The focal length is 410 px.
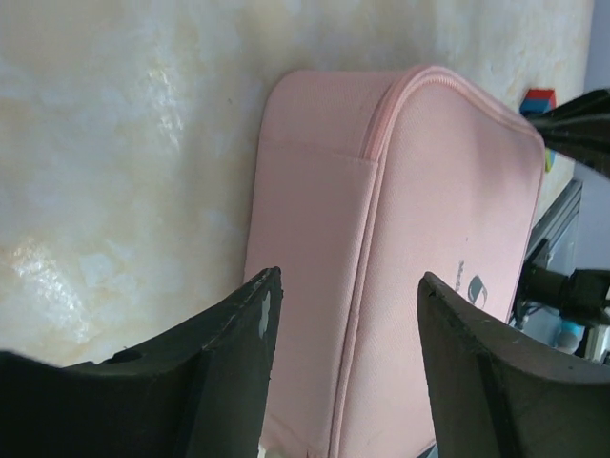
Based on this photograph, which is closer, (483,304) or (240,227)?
(240,227)

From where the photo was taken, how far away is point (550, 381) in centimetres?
5.0

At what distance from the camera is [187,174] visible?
224 mm

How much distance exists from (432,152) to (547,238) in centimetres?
64.5

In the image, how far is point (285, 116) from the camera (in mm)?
231

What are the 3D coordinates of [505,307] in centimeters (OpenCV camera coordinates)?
(16.8, 6.6, 33.0)

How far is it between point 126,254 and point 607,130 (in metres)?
0.314

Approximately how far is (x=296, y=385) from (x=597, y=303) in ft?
1.790

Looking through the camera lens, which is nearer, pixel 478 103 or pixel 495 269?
pixel 478 103

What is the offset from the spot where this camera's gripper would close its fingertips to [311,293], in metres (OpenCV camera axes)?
(-0.011, 0.015, 0.070)

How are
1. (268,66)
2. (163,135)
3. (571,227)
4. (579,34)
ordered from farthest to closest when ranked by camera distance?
(571,227), (579,34), (268,66), (163,135)

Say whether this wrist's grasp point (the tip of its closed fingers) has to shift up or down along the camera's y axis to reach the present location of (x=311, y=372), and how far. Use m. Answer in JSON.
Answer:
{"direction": "down", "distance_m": 0.057}

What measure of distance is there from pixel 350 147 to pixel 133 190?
0.351 ft

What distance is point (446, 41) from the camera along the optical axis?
0.360 m

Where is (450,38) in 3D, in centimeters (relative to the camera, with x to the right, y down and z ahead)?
(13.2, -17.3, 36.2)

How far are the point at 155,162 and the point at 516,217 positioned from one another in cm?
25.6

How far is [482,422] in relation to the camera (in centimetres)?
7.4

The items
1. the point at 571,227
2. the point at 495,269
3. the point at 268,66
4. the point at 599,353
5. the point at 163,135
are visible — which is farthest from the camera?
the point at 599,353

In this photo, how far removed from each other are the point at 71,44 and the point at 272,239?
5.02 inches

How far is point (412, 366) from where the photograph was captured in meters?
0.240

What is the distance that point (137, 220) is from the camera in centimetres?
21.3

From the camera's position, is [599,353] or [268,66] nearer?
[268,66]

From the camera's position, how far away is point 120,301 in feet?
0.711

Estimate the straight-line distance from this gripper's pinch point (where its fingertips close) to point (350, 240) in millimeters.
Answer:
53

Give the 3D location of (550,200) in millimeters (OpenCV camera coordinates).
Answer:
(444, -51, 702)

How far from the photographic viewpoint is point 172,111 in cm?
21.1

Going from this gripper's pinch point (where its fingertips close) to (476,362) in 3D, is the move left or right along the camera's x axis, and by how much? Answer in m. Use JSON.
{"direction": "right", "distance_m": 0.018}
